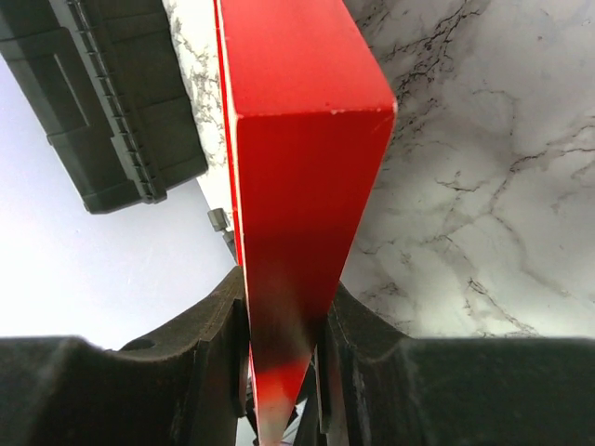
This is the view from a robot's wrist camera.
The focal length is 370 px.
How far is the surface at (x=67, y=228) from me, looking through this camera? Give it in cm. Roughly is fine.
Looks like 73 cm.
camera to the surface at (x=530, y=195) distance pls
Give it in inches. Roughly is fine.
The surface at (x=530, y=195) sits about 7 in away.
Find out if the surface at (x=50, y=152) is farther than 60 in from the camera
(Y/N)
N
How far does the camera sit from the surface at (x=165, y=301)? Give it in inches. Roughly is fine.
31 in.
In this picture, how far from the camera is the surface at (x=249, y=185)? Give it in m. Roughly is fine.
I'd say 0.06 m.
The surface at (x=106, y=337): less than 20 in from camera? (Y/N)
N
